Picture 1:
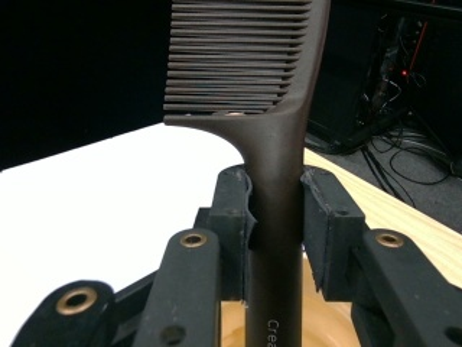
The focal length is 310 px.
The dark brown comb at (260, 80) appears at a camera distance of 0.091 metres.
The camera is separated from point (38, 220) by 0.301 metres.
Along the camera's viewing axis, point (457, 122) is 1.290 metres out.
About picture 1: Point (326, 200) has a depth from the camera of 0.080 metres.
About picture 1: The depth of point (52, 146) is 0.454 metres.
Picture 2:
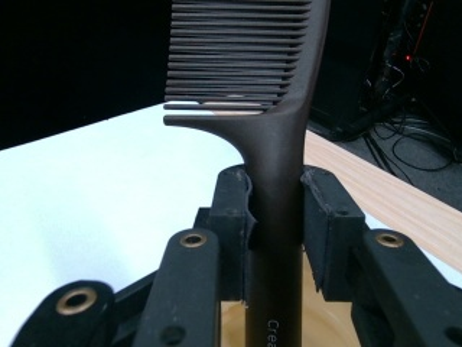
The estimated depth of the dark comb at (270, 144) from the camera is 0.086 metres.
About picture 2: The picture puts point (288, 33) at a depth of 0.089 metres.
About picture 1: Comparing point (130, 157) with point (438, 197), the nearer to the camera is point (130, 157).
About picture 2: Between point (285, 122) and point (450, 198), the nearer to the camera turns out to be point (285, 122).
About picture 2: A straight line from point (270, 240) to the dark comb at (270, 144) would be 0.027 metres long.
